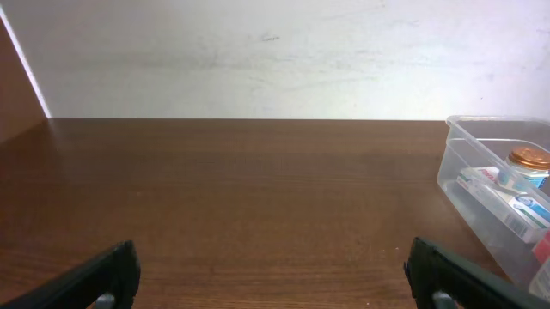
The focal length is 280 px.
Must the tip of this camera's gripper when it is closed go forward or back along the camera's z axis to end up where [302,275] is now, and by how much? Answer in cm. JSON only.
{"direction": "forward", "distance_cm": 18.7}

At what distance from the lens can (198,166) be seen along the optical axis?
46.4 centimetres

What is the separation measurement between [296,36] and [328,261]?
1.398 feet

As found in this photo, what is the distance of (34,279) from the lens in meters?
0.28

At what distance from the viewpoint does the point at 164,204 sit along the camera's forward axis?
38.1 cm

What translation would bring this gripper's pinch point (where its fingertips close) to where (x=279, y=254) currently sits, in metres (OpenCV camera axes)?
(0.005, 0.075, 0.211)

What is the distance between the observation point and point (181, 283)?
275mm

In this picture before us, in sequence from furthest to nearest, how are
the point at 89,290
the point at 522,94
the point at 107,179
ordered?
1. the point at 522,94
2. the point at 107,179
3. the point at 89,290

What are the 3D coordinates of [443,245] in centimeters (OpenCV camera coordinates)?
(18.9, 10.2, 31.2)

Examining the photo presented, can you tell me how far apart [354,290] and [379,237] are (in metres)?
0.08

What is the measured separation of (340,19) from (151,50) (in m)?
0.38

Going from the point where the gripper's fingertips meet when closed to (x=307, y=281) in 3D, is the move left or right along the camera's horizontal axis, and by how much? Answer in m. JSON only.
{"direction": "right", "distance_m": 0.032}

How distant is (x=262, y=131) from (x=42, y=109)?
53.0cm

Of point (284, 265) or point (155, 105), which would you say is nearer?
point (284, 265)

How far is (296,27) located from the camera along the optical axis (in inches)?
21.09

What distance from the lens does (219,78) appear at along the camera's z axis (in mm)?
596

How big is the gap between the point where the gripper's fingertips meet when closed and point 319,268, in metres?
0.22

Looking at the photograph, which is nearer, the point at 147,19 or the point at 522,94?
the point at 147,19

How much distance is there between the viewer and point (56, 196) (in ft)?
1.31

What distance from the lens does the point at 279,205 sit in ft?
1.24

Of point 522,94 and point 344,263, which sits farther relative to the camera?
point 522,94

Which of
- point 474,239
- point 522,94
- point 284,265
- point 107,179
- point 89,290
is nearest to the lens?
point 89,290

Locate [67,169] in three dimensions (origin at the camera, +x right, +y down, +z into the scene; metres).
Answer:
(-0.349, 0.024, 0.462)

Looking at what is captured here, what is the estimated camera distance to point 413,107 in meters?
0.61

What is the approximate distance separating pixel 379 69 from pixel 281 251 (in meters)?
0.43

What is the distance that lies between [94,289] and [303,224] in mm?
289

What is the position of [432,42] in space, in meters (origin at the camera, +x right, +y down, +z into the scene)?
(0.304, -0.219, 0.536)
